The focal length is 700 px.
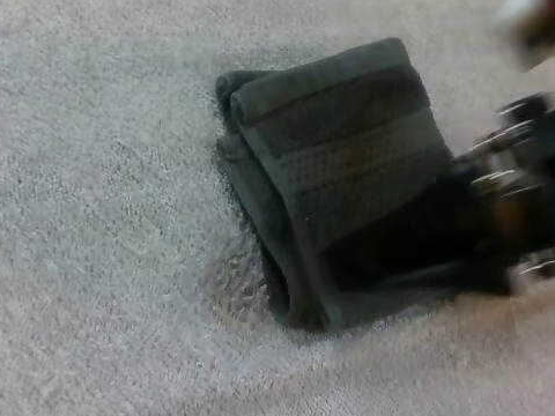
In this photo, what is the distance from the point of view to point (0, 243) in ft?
0.937

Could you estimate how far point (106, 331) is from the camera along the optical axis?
0.967ft

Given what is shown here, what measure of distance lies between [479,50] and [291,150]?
23.6 centimetres

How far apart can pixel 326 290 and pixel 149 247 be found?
3.40 inches

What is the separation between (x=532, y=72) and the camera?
21.76 inches

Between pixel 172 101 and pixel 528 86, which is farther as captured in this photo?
pixel 528 86

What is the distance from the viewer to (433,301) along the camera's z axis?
1.328ft

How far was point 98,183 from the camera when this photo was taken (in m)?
0.319

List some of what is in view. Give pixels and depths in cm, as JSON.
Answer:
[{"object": "folded towel", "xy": [343, 168], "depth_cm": 36.4}]

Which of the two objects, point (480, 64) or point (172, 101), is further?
point (480, 64)

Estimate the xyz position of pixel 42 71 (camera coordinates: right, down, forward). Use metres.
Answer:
(-0.109, -0.063, 0.326)

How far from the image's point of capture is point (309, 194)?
0.350 m

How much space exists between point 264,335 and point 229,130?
0.110 m

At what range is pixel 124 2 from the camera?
366 mm

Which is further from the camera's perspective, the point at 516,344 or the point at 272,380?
the point at 516,344

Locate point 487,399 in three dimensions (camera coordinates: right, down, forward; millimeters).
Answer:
(117, 107, 396)

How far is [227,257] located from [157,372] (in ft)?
0.222

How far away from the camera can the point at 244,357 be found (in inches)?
12.79
